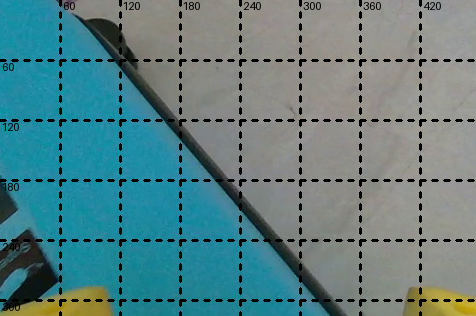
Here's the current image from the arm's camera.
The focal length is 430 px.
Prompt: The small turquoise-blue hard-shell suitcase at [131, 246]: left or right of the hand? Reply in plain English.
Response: Left.

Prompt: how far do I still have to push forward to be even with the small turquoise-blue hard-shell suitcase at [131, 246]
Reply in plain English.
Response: Around 32mm to go.

